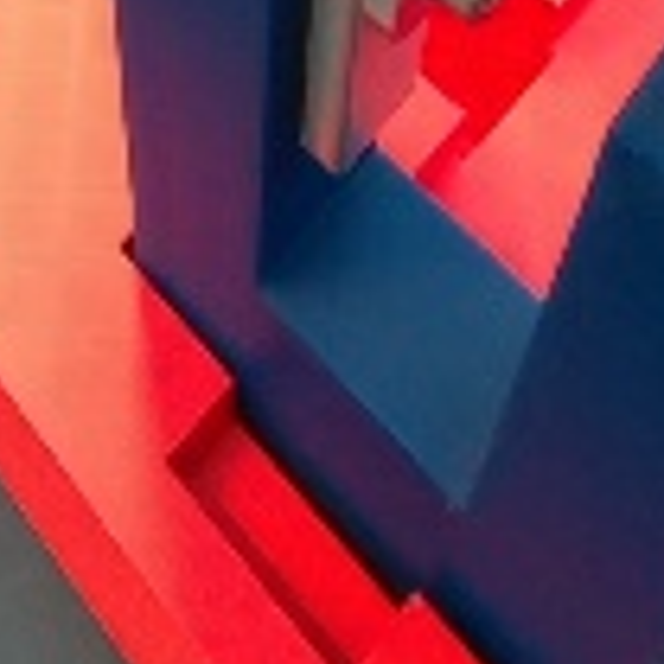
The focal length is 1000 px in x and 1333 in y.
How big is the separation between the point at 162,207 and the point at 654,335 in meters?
0.089

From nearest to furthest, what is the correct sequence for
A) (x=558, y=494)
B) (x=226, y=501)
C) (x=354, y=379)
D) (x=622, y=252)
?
1. (x=622, y=252)
2. (x=558, y=494)
3. (x=354, y=379)
4. (x=226, y=501)

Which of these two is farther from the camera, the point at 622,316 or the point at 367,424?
the point at 367,424

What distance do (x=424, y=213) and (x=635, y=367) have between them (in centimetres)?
6.4

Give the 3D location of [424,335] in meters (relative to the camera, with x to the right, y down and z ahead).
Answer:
(0.014, 0.000, 0.160)

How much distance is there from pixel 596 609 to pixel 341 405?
0.141 feet

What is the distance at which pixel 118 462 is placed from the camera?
0.169m

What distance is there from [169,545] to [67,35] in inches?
3.64

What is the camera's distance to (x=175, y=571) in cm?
16.1

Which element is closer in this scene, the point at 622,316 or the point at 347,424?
the point at 622,316

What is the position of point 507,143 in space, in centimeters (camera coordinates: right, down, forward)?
(3.7, -3.0, 21.7)

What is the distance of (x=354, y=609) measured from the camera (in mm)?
171

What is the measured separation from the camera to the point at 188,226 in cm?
16.4

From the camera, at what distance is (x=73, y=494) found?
0.171 metres

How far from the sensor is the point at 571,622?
5.73 inches

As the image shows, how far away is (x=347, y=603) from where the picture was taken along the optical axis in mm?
171

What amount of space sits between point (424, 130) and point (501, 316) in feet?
0.170

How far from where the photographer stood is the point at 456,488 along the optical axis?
15.1cm

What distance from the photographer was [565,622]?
147 mm

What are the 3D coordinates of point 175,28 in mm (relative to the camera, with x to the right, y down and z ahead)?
(-22, -32, 135)

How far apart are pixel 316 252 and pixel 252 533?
3.9cm

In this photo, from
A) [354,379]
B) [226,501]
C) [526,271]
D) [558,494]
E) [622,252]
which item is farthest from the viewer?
[526,271]

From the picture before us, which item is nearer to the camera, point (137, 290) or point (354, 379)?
point (354, 379)
